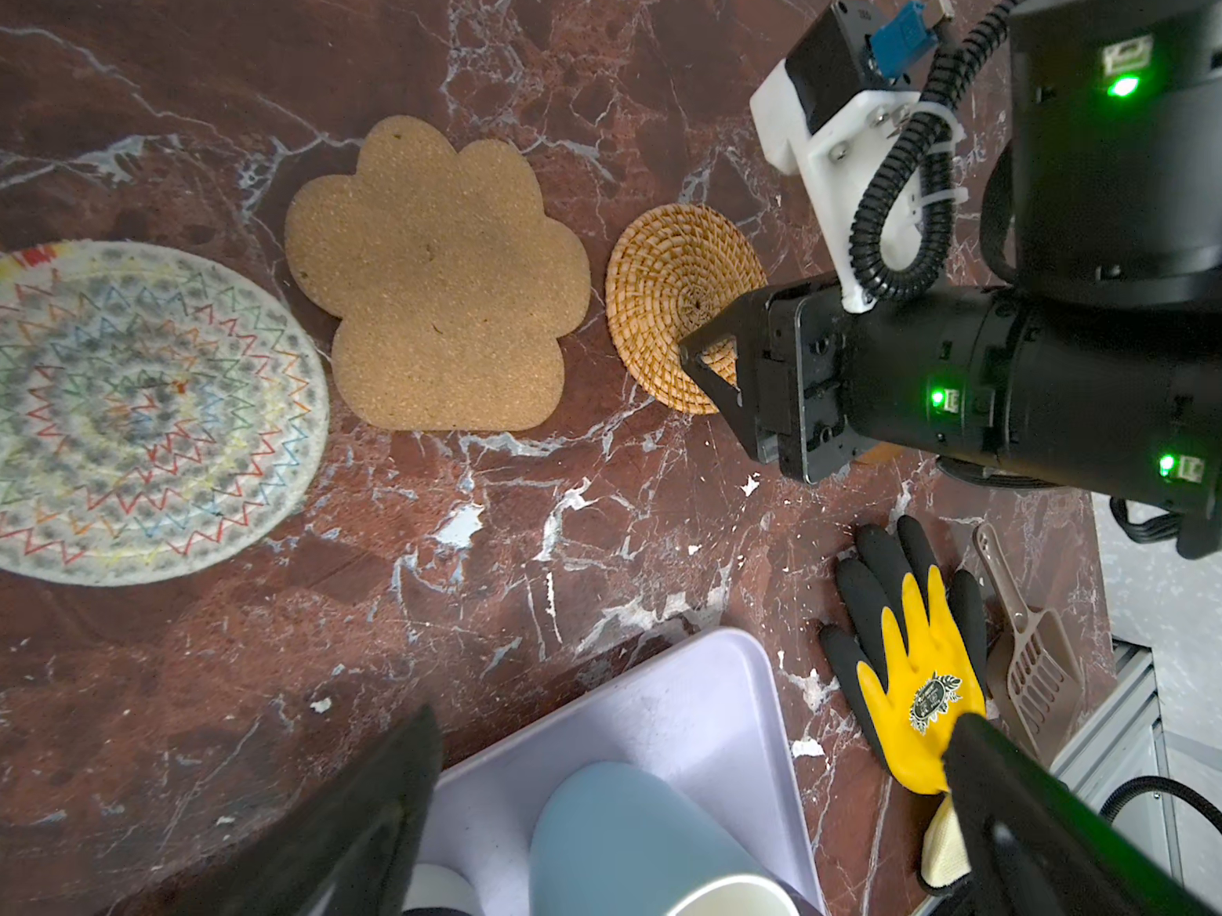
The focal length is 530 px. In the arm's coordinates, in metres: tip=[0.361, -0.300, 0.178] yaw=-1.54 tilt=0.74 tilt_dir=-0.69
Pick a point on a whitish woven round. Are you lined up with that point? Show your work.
Whitish woven round: pixel (119, 407)
Where the gripper would land if lowered vertically: (490, 591)
Offset right in the picture: about -0.119 m
Offset up in the picture: about 0.069 m
Picture right, in the arm's axes = (cos(yaw), sin(yaw)) = (cos(-1.54), sin(-1.54)) = (0.031, -1.000)
Picture up, in the arm's axes = (-sin(yaw), cos(yaw)) = (1.000, 0.031)
Move = offset right * picture right + offset up * picture up = -0.119 * (0.031, -1.000) + 0.069 * (1.000, 0.031) = (0.065, 0.121) m
Target = tip + move = (0.361, -0.300) + (0.065, 0.121) = (0.426, -0.179) m
Length of the move = sqrt(0.065^2 + 0.121^2) = 0.137 m
Lined up (within 0.02 m)? 0.137 >= 0.02, so no
